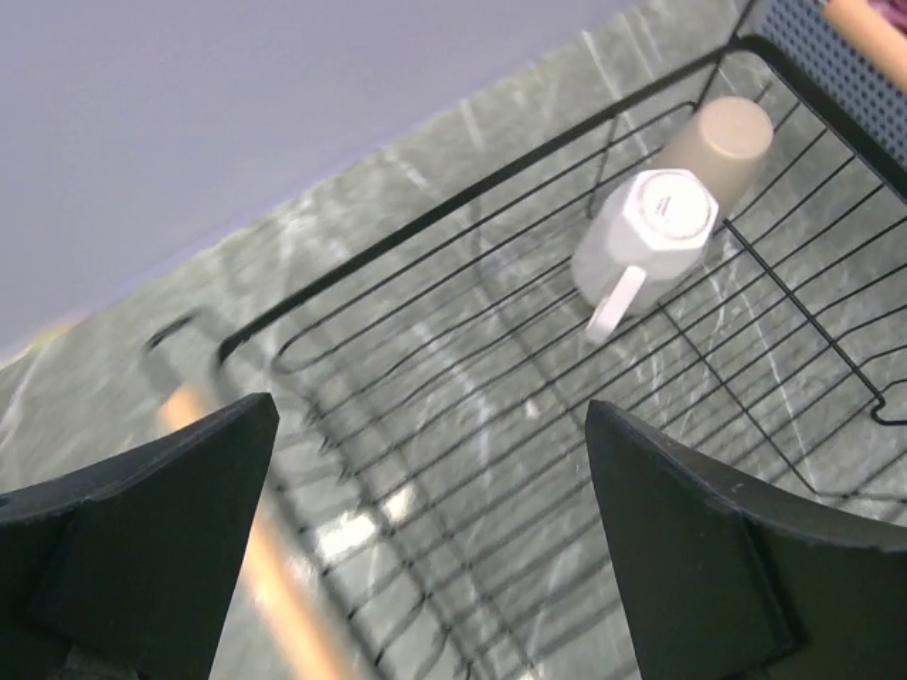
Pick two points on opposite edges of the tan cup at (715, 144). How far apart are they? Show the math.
Physical size ≈ 6.1 cm
Opposite edges: (687, 123), (756, 175)
Size in pixels = √((756 - 687)² + (175 - 123)²) = 86 px
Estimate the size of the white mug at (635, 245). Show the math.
Physical size ≈ 11.9 cm
Opposite edges: (582, 293), (703, 186)
Size in pixels = √((703 - 582)² + (293 - 186)²) = 162 px
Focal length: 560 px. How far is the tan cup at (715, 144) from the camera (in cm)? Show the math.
Distance = focal length · physical size / size in pixels = 560 · 6.1 / 86 = 39.7 cm
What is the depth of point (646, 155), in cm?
52.4
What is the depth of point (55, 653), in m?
0.071
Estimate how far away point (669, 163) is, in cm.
41.3
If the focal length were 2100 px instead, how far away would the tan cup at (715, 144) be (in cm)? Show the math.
Distance = focal length · physical size / size in pixels = 2100 · 6.1 / 86 = 149.0 cm
